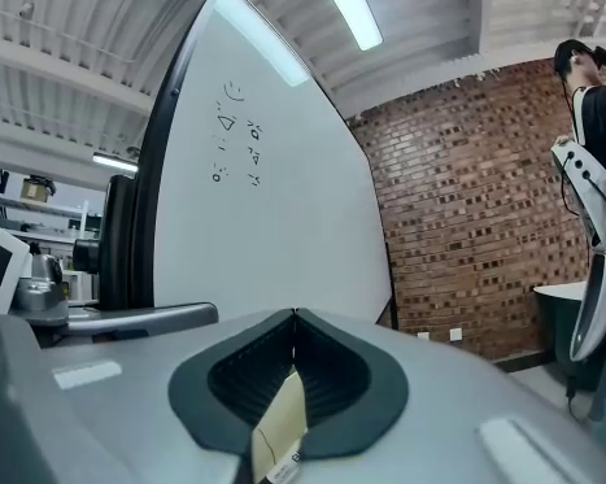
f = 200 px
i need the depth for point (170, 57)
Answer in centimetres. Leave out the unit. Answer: 95.5
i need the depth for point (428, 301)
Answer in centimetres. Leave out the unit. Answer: 117.8
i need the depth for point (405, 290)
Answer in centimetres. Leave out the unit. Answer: 126.6
